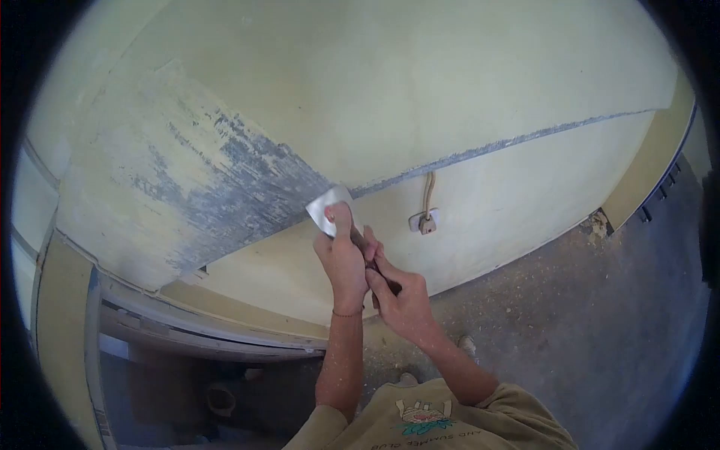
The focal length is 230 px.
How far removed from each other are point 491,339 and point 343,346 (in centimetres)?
131.4

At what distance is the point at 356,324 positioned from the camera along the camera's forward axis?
11.72 inches

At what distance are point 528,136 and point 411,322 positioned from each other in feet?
1.109

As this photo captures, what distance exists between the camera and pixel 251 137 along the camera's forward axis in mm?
200

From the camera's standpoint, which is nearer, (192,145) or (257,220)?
(192,145)

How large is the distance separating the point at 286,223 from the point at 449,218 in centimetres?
43.4

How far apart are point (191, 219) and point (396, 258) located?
1.984 feet

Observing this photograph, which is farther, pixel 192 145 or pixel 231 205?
pixel 231 205

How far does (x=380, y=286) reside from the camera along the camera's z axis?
0.291 m

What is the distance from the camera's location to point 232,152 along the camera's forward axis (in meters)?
0.207

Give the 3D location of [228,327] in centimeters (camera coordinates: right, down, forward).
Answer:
(-50.6, 36.2, 68.3)

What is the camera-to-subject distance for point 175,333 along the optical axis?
0.511 m

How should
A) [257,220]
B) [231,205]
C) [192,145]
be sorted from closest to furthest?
[192,145], [231,205], [257,220]

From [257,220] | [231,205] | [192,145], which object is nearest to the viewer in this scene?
[192,145]

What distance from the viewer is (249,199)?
27.0cm

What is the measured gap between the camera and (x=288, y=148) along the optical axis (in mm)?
228

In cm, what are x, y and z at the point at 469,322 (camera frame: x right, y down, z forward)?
(65.3, 59.0, 127.0)

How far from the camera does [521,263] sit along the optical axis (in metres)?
1.317

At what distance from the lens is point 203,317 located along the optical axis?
0.586m

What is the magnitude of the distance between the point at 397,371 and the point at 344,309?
1.322m

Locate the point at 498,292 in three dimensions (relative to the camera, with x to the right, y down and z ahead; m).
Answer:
(0.865, 0.412, 1.286)

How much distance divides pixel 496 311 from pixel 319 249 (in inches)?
54.38
